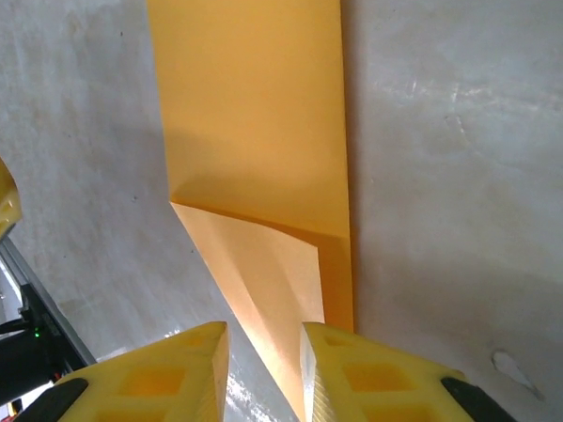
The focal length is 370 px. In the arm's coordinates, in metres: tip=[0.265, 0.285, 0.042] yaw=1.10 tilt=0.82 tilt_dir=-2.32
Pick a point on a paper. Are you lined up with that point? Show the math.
Paper: pixel (248, 41)
Spot straight below the gripper: (319, 307)
Error right in the image ≈ -0.037 m
Error up in the image ≈ 0.078 m
Image right, in the arm's axes = (cos(yaw), sin(yaw)) = (cos(1.10), sin(1.10)) = (0.454, 0.891)
Image up, in the arm's axes = (-sin(yaw), cos(yaw)) = (-0.891, 0.454)
Move = error right × image right + error up × image up = -0.037 × (0.454, 0.891) + 0.078 × (-0.891, 0.454) = (-0.086, 0.002) m
Target = tip + move = (0.265, 0.285) + (-0.086, 0.002) = (0.179, 0.287) m
Distance to move = √((-0.086)² + 0.002²) = 0.086 m
Lined up (within 0.02 m)? 0.086 ≥ 0.02, so no
